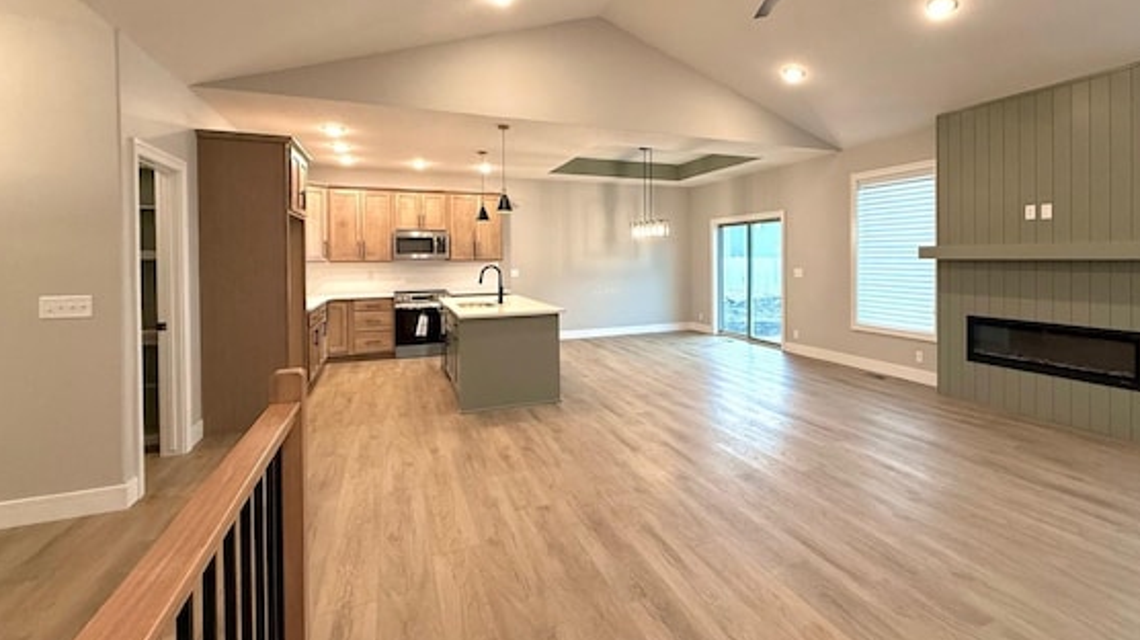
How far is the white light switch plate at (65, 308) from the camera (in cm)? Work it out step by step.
Opposite edges: (37, 307), (93, 306)
Real size ≈ 29.3 cm
Apparent size = √((93 - 37)² + (307 - 306)²) = 56 px
Focal length ≈ 570 px
Depth = focal length × real size / apparent size = 570 × 29.3 / 56 = 298.2 cm
